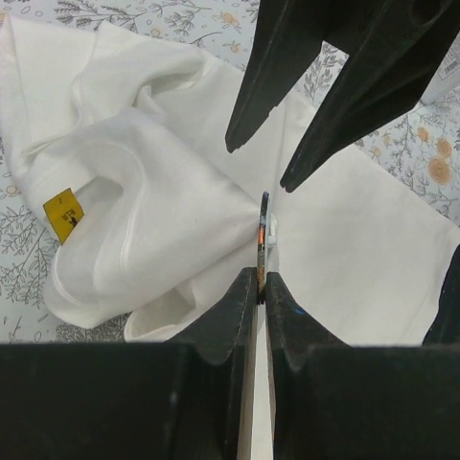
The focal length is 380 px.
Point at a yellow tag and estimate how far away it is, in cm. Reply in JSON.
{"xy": [64, 211], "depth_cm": 27.4}
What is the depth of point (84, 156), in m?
0.302
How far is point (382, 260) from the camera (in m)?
0.441
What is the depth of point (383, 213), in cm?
45.8
